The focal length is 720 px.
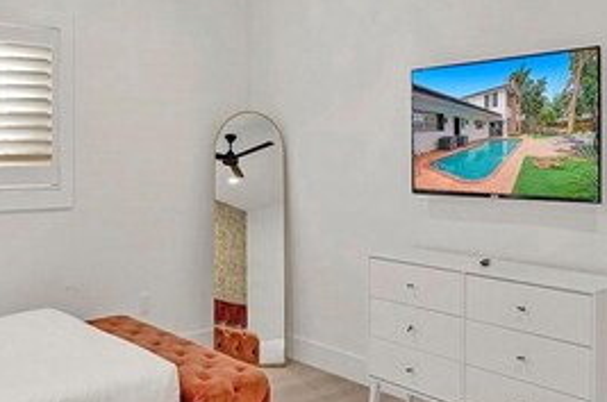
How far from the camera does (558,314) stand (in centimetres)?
321

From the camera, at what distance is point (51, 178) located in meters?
4.20

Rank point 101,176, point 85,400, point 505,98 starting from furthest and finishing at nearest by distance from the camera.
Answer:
1. point 101,176
2. point 505,98
3. point 85,400

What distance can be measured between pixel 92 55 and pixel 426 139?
209 centimetres

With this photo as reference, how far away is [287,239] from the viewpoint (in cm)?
506

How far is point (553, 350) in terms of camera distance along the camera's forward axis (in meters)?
3.23

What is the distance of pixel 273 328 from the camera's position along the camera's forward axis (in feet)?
16.1

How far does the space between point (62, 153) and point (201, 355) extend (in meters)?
1.59

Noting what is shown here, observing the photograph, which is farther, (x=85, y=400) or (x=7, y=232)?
(x=7, y=232)

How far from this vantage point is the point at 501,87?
374cm

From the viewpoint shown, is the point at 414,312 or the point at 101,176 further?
the point at 101,176

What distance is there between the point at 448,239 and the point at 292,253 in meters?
1.32

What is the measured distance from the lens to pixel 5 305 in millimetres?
4054

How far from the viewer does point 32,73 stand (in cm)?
407

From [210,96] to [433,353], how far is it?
238 cm

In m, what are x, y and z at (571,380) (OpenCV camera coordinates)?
(1.08, 0.73, 3.18)

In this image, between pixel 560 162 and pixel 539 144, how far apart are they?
14 cm

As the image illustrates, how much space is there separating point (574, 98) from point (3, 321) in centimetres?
300

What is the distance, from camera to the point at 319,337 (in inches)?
192

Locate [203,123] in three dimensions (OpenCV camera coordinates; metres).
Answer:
(-0.72, -0.55, 5.00)

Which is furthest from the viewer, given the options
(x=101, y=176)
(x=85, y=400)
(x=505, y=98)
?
(x=101, y=176)

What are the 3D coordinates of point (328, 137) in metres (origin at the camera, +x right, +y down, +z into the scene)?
(0.14, -0.42, 4.75)

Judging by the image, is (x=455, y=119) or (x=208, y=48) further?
(x=208, y=48)
